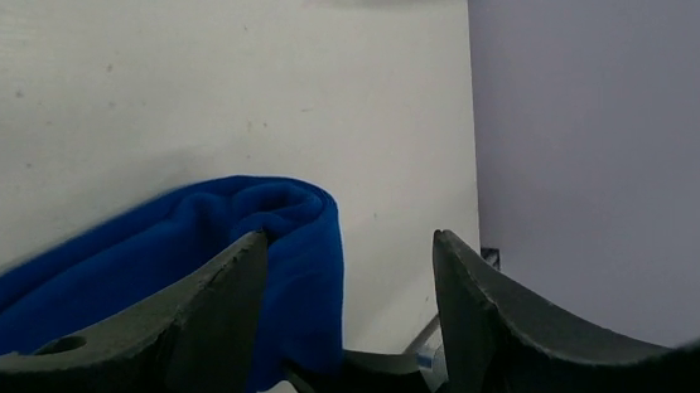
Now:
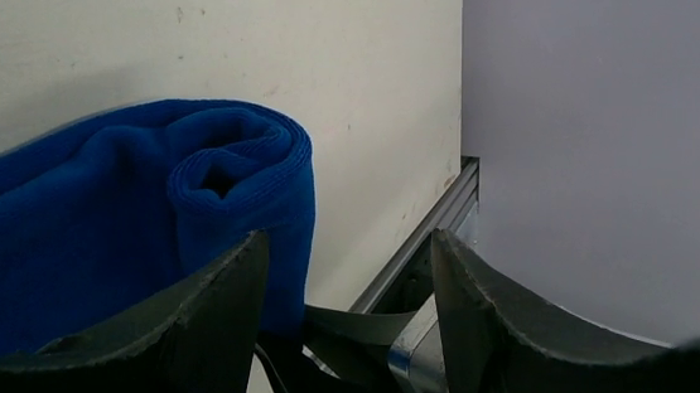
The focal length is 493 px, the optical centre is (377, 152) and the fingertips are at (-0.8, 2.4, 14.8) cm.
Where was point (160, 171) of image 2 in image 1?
[225, 228]
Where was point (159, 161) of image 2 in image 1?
[225, 220]
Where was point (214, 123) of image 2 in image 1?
[266, 194]
